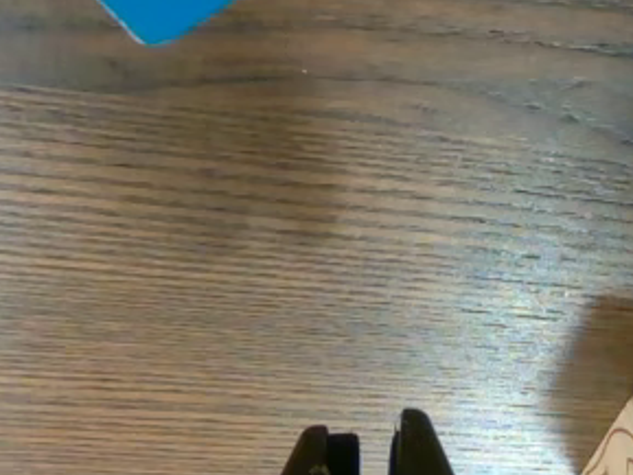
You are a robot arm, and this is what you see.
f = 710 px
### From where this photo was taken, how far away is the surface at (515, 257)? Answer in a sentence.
From the viewpoint of this photo, the surface at (515, 257) is 109 mm away.

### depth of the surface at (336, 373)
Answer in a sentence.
In camera coordinates, the surface at (336, 373) has a depth of 124 mm.

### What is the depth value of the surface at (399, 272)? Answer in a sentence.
The surface at (399, 272) appears at a camera distance of 110 mm.

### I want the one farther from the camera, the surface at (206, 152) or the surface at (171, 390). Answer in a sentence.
In this photo, of the surface at (206, 152) and the surface at (171, 390), the more distant one is the surface at (171, 390).

